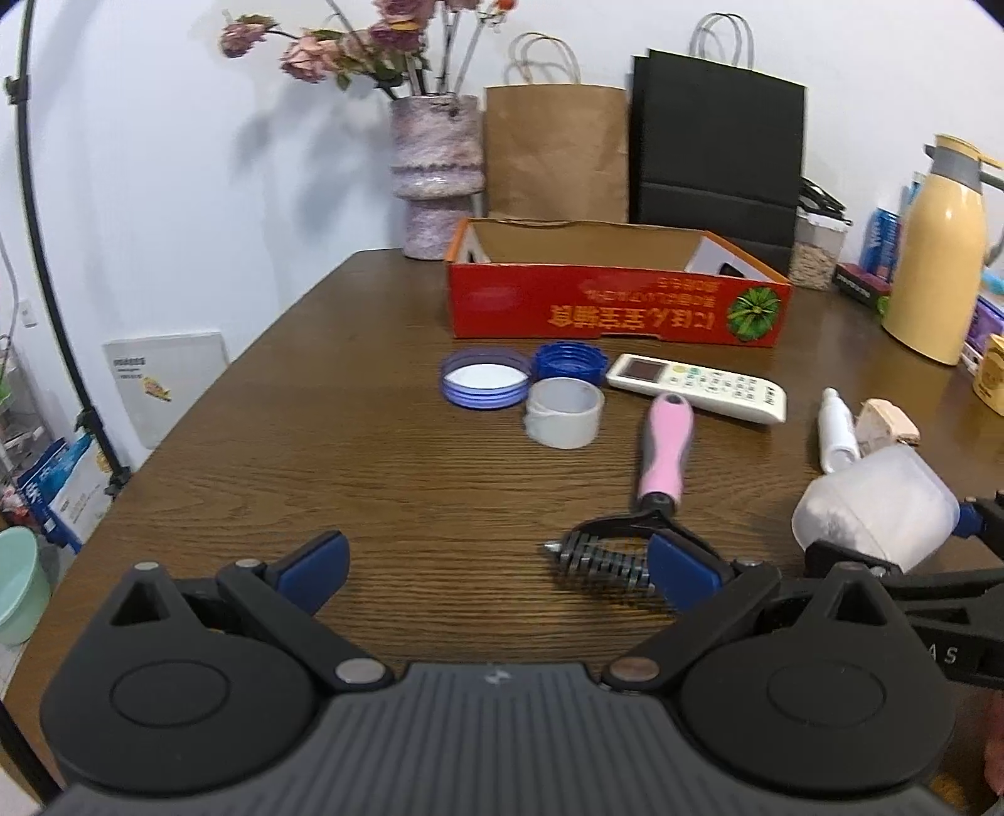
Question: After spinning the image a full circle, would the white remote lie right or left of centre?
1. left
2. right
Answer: 2

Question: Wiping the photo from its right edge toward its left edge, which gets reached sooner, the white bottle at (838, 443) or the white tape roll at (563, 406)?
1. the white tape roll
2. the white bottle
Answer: 2

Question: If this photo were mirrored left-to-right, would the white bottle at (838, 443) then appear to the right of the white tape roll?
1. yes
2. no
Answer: 2

